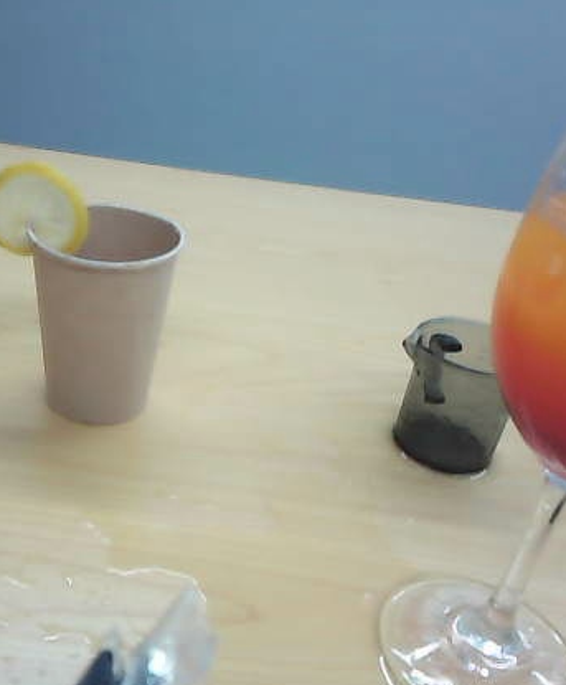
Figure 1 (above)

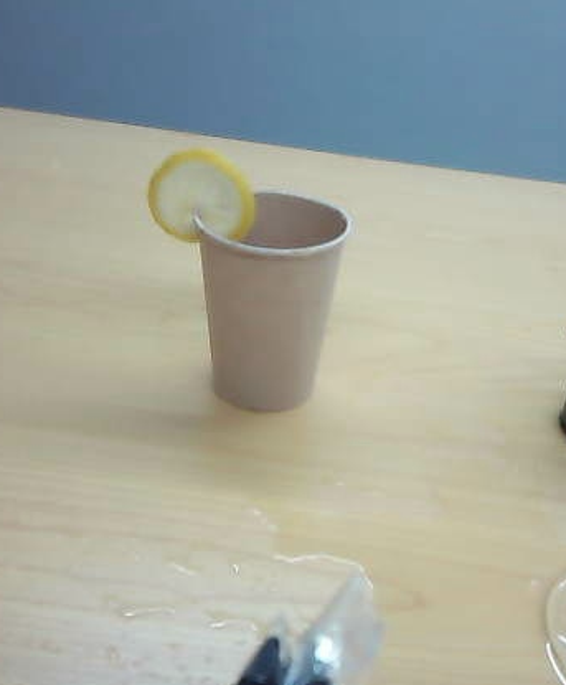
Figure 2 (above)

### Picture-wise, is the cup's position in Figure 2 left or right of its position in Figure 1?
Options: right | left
right

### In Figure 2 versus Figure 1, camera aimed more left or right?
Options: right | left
left

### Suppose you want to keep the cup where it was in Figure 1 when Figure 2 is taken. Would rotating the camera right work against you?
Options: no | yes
no

